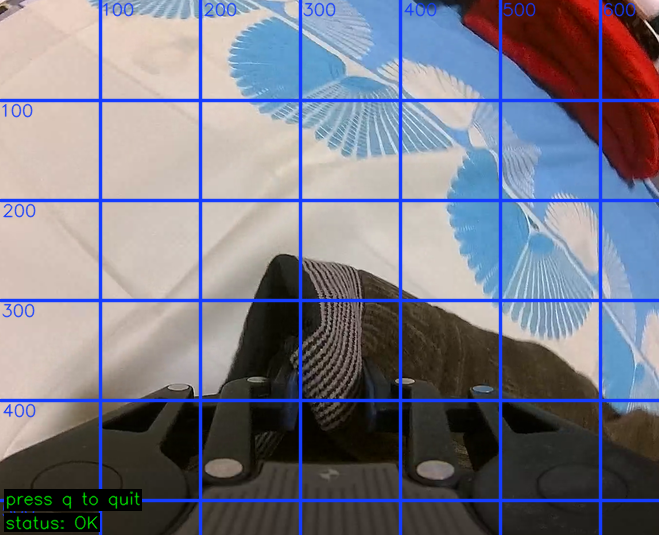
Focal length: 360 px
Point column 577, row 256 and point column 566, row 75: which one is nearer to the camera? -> Of point column 577, row 256 and point column 566, row 75, the one in front from the camera's view is point column 577, row 256.
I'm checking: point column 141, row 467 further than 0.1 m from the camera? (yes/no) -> no
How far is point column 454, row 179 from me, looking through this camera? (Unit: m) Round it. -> Measured from the camera, point column 454, row 179 is 0.35 m away.
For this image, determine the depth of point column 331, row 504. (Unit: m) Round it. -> The camera sees point column 331, row 504 at a depth of 0.05 m.
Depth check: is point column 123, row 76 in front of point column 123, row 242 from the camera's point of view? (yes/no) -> no
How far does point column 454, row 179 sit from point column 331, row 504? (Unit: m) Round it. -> The 3D distance between point column 331, row 504 and point column 454, row 179 comes to 0.35 m.
